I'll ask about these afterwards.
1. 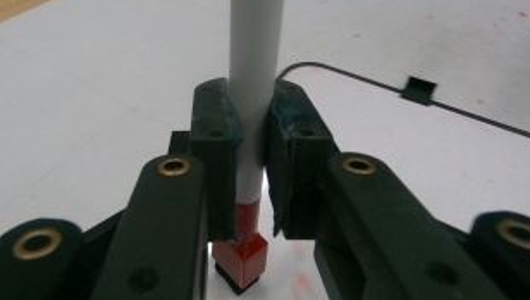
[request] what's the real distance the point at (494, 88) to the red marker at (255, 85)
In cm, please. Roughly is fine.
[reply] 20 cm
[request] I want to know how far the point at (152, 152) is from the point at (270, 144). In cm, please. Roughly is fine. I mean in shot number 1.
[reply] 10 cm
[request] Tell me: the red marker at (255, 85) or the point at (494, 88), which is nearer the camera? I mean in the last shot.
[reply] the red marker at (255, 85)
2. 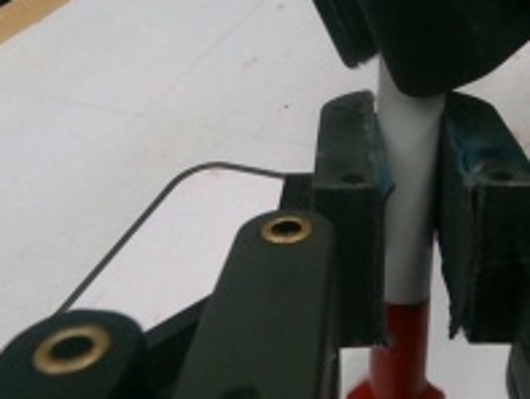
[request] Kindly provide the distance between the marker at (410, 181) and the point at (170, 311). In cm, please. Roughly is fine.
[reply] 14 cm
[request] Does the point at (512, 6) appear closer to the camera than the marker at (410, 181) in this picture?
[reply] yep
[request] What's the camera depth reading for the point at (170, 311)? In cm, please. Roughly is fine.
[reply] 22 cm
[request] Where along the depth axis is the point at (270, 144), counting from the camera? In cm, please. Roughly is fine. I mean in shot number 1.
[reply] 10 cm
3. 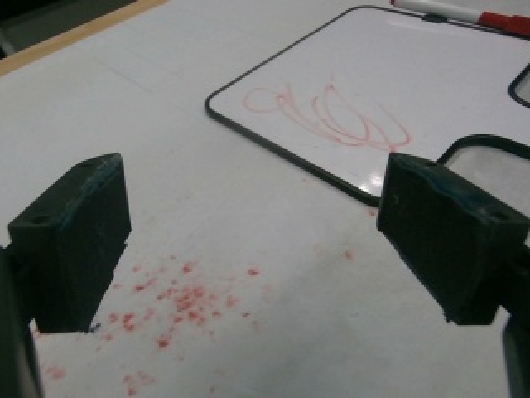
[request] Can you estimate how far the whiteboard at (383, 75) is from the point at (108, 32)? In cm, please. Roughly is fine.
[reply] 30 cm
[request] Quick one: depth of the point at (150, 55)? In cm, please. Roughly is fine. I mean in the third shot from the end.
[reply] 24 cm
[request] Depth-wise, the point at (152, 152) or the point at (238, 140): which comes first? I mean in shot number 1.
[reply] the point at (238, 140)
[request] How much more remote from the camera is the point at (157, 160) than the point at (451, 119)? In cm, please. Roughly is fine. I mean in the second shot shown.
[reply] 20 cm
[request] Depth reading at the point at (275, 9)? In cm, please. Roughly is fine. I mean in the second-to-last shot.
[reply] 40 cm
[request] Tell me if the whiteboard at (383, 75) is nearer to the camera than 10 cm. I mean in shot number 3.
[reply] nope
